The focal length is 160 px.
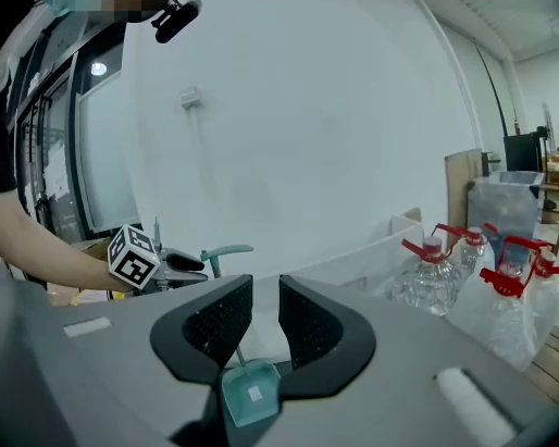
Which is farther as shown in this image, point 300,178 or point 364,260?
point 300,178

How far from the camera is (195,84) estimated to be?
50.7 centimetres

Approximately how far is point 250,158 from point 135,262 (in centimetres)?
54.5

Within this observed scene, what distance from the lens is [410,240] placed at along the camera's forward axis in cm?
55.7

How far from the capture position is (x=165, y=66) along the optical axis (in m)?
0.450

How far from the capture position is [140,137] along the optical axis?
0.527 m

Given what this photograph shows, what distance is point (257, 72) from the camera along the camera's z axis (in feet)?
1.715

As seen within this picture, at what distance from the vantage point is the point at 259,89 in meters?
0.548

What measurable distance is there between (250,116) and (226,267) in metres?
0.671

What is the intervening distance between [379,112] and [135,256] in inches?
40.09

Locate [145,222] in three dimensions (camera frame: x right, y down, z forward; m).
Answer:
(-0.620, 0.015, 0.627)

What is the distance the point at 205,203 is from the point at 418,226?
0.872 m

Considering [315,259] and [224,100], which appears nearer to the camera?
[224,100]

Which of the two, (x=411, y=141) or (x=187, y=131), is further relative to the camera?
(x=411, y=141)

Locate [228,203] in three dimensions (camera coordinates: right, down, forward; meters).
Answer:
(-0.212, -0.080, 0.663)

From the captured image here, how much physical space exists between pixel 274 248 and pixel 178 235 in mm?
439

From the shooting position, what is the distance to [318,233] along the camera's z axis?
0.736 m

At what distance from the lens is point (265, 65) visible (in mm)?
517

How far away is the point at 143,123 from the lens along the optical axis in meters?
0.514

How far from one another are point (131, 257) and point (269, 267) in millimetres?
593

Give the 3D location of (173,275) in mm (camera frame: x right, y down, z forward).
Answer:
(-203, 108, 283)
